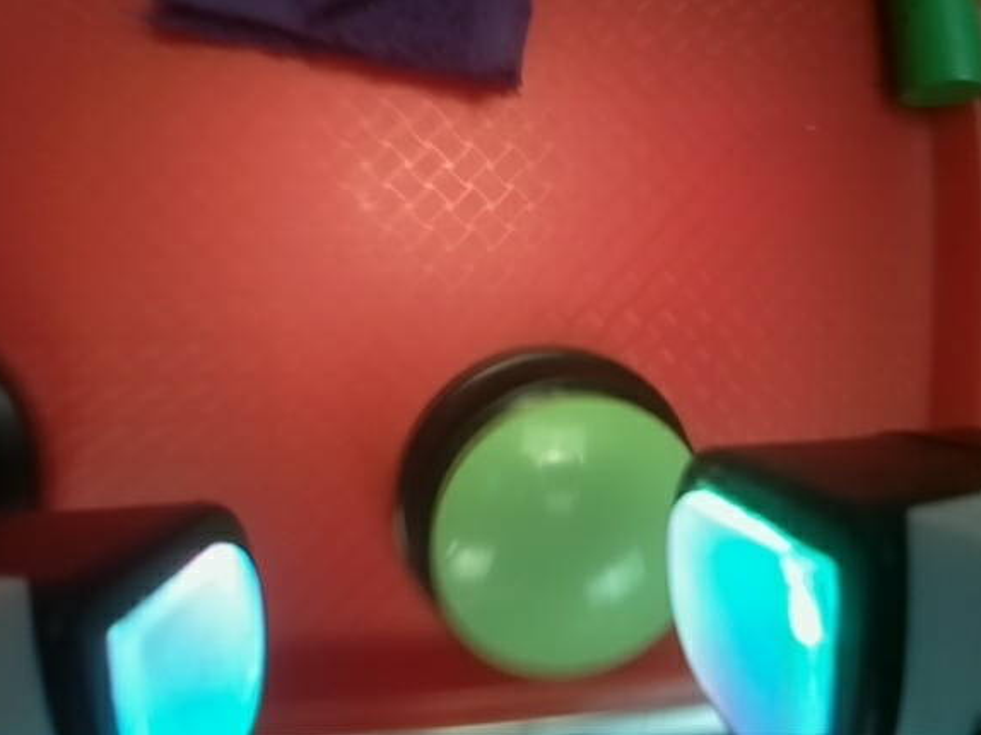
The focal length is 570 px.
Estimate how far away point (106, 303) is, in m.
0.154
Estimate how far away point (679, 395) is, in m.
0.176
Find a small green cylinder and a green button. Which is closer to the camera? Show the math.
Small green cylinder: pixel (935, 31), depth ≈ 16.0 cm
Green button: pixel (559, 493), depth ≈ 13.8 cm
Compare the depths: 13.8 < 16.0
Closer: green button
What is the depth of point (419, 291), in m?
0.165
